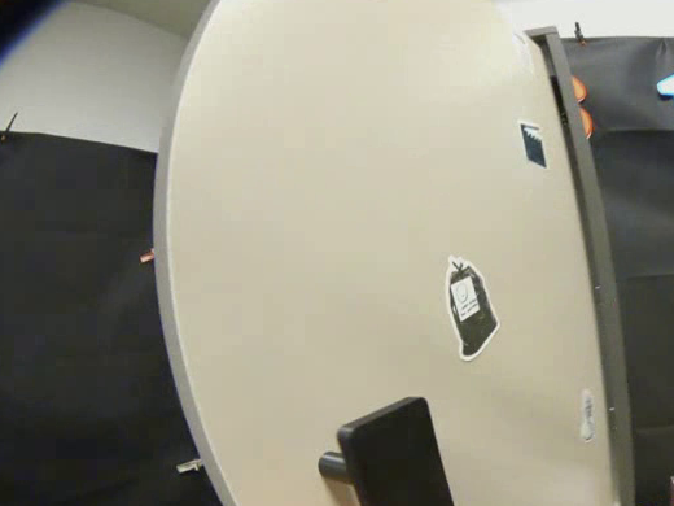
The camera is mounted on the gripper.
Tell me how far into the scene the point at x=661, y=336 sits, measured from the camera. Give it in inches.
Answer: approx. 25.9 inches
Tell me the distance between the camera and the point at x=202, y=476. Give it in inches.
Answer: approx. 38.9 inches
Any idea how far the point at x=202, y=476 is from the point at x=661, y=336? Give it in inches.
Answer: approx. 48.1 inches
